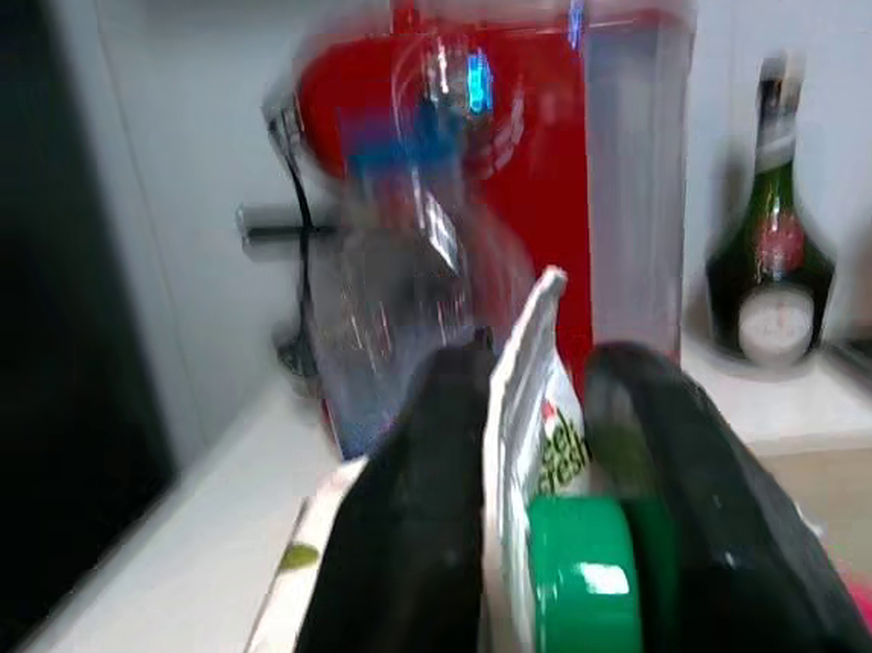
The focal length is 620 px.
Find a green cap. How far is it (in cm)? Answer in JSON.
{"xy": [580, 548], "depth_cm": 6.7}
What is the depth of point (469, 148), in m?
0.338
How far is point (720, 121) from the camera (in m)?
0.527
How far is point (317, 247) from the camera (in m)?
0.437
